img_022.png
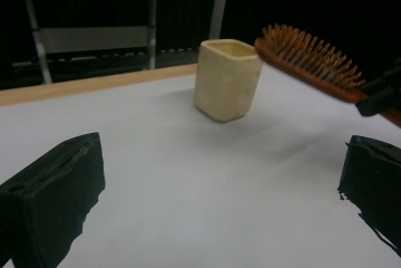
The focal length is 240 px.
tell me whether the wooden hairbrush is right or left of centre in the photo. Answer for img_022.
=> right
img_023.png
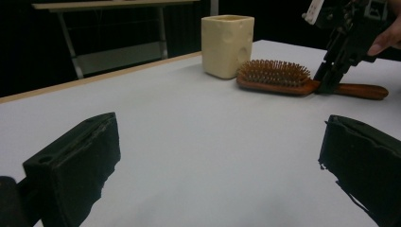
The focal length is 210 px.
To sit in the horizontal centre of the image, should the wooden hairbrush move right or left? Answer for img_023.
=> left
